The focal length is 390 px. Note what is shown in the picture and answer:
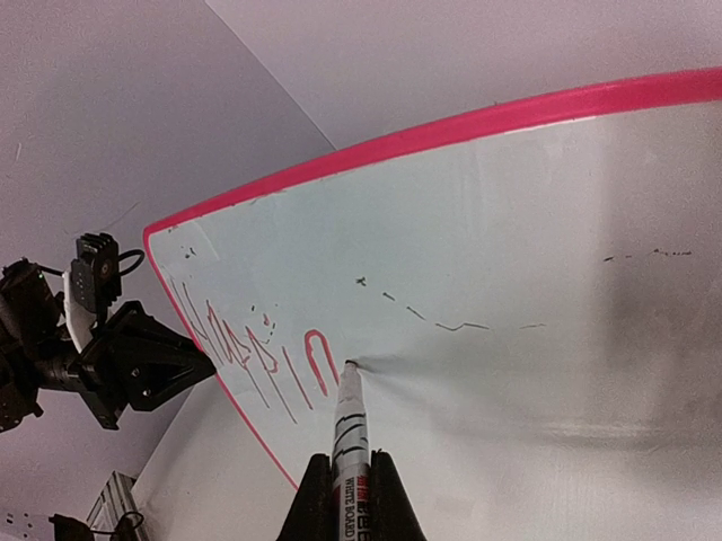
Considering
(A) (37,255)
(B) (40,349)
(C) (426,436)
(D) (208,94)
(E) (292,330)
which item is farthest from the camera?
(D) (208,94)

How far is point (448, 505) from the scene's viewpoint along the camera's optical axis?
0.534 ft

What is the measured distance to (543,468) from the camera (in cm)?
11.2

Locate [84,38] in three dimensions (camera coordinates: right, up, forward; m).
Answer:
(-0.396, 0.342, 0.406)

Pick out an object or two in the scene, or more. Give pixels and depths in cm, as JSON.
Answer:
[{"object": "marker", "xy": [350, 428], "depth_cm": 10.3}]

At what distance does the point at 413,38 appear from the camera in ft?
1.323

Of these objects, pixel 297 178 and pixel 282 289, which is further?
pixel 282 289

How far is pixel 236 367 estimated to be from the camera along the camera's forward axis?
0.775 ft

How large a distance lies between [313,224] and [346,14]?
42.8cm

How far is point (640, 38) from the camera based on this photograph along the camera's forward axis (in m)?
0.242

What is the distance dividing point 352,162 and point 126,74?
56.6 cm

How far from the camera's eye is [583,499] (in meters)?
0.106

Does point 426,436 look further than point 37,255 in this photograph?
No

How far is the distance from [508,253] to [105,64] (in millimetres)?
615

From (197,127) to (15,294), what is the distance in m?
0.407

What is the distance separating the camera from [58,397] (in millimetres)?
481

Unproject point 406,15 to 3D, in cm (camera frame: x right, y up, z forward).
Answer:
(6.1, 29.2, 37.5)

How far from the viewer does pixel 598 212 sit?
0.066m
